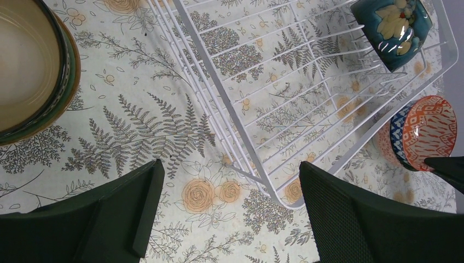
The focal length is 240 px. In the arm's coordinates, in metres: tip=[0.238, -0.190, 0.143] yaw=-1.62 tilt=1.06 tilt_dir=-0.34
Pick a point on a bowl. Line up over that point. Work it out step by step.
Bowl: pixel (395, 20)
Where the gripper would land: (176, 162)
Gap right in the picture ≈ 0.252 m
Gap up in the picture ≈ 0.185 m
Picture right, in the arm's axes = (cos(yaw), sin(yaw)) = (cos(-1.62), sin(-1.62)) = (-0.049, -0.999)
Picture up, in the arm's axes = (-sin(yaw), cos(yaw)) = (0.999, -0.049)
Move = gap right × picture right + gap up × picture up = 0.252 × (-0.049, -0.999) + 0.185 × (0.999, -0.049) = (0.172, -0.261) m
Target = tip + move = (0.238, -0.190) + (0.172, -0.261) = (0.410, -0.451) m
Length of the move = √(0.172² + (-0.261)²) = 0.313 m
Lined up already (within 0.02 m)? 0.313 ≥ 0.02, so no
